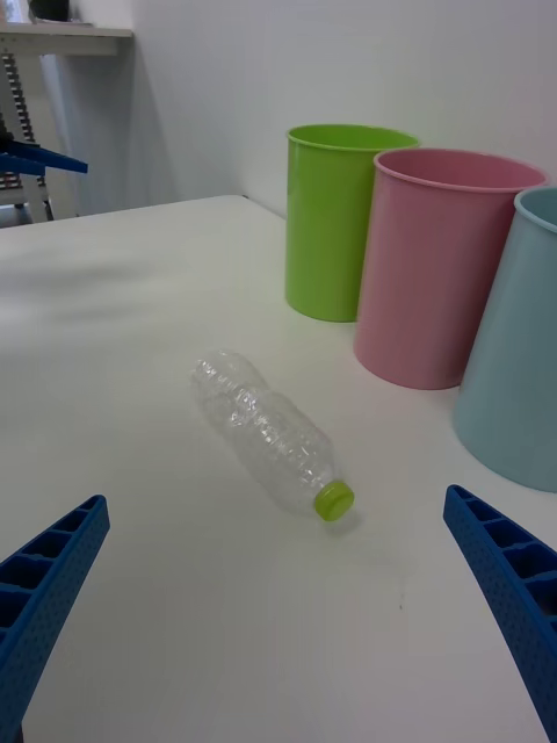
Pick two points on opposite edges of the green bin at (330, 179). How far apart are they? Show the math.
Real size ≈ 26.6 cm
Edges: (350, 321), (354, 126)
Apparent size = √((354 - 350)² + (321 - 126)²) = 195 px
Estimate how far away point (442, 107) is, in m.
0.593
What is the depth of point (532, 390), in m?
0.364
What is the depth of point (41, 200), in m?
2.579
